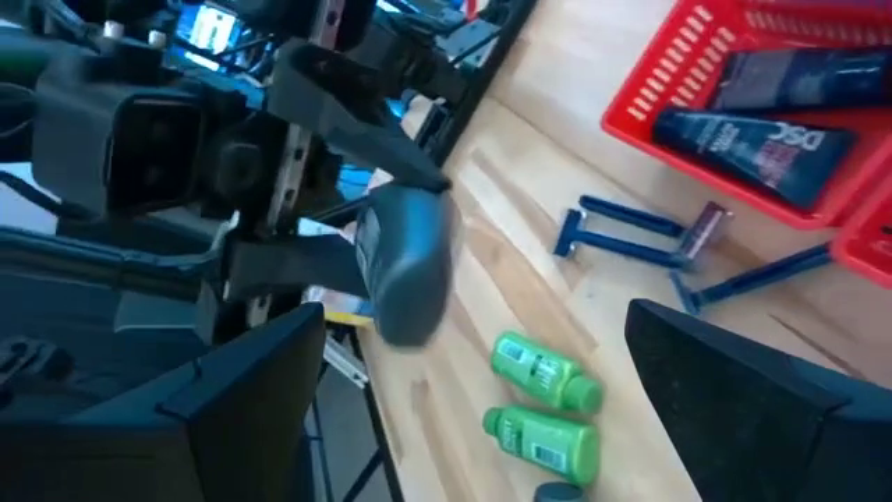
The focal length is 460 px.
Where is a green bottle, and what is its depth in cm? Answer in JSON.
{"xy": [552, 441], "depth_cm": 30.9}
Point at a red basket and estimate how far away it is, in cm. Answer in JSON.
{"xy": [711, 27], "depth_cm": 29.1}
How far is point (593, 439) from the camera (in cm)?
30.1
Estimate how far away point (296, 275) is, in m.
0.201
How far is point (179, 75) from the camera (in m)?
0.181
